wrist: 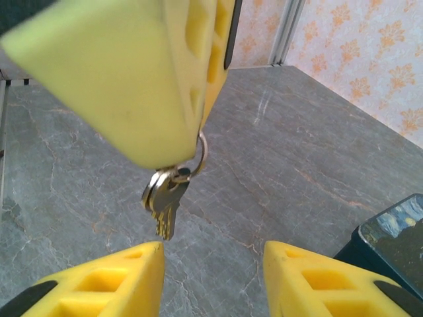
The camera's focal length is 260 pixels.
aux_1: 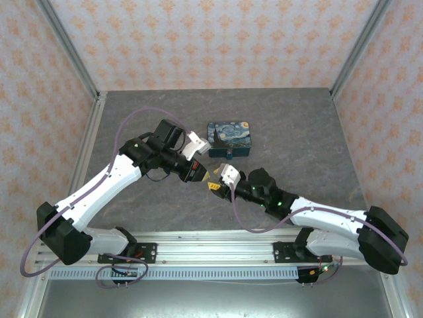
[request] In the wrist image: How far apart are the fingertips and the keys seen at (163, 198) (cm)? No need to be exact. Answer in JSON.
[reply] {"value_cm": 4}
